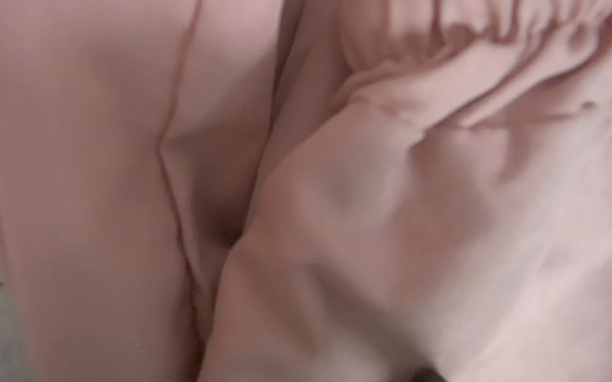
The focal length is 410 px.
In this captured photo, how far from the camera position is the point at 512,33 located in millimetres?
72

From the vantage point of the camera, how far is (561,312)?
0.380 feet

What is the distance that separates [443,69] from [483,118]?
1.2 centimetres

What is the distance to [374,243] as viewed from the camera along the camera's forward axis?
82 millimetres

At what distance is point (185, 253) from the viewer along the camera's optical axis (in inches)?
3.39

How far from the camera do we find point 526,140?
3.02 inches

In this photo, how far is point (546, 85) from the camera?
0.252 ft

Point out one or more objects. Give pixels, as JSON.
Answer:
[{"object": "pink garment", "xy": [505, 192]}]

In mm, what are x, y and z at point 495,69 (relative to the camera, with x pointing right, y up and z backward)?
(31, 19, -73)

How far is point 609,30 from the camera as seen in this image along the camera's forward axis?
3.04 inches

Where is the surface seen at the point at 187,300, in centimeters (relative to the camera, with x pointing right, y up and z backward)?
(-2.6, -2.2, -8.7)

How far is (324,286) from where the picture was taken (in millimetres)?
81
